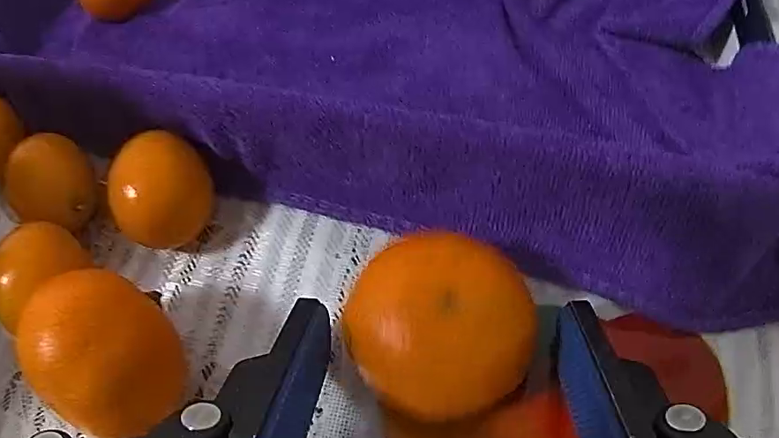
<question>Is the purple terry towel nearer the camera than the bigger mandarin orange at (438, 316), or is it the reverse?</question>
<answer>The bigger mandarin orange is closer.</answer>
<question>Would a 1.9 centimetres slot accommodate the bigger mandarin orange at (438, 316) widthwise?</question>
<answer>No</answer>
